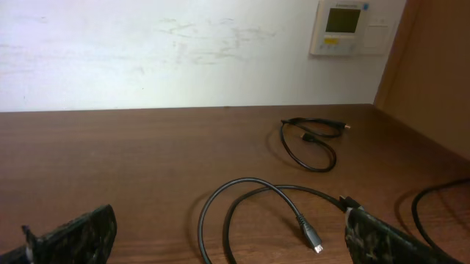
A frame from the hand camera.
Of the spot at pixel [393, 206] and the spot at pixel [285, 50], the spot at pixel [285, 50] is higher.
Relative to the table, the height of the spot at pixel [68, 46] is 150 millimeters.
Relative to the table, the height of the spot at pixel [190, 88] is 51 millimeters.
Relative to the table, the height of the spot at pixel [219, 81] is 70 millimeters.
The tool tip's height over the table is 176 millimeters.
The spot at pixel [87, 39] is 166 millimeters above the table.
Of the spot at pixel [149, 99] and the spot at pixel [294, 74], the spot at pixel [294, 74] is higher.
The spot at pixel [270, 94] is 33 millimeters above the table.
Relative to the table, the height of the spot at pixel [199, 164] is 0 millimeters.
